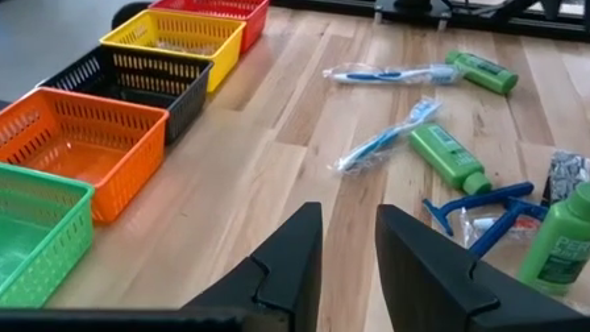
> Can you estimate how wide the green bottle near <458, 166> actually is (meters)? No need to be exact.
0.04 m
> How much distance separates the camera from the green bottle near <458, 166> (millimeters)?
405 mm
